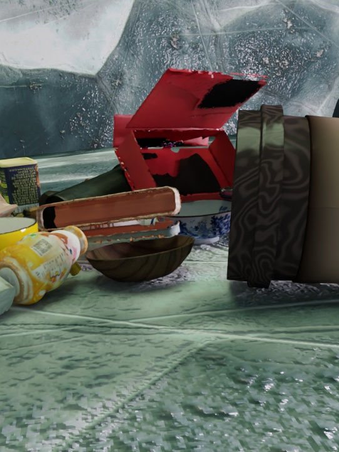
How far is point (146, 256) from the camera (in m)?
0.610
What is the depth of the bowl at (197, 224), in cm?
76.5
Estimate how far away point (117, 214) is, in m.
0.660
